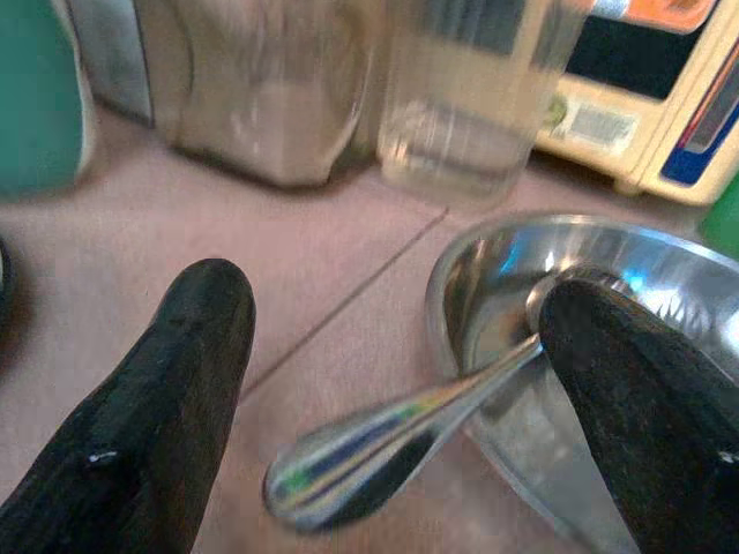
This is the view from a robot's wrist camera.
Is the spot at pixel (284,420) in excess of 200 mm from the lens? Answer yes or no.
No
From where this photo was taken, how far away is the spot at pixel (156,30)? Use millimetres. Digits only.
211
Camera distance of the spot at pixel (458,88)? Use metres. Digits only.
0.239
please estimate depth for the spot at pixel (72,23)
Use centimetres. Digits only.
19.7
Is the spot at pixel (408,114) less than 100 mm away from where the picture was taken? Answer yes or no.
No
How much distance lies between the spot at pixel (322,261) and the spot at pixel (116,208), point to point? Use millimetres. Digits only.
104
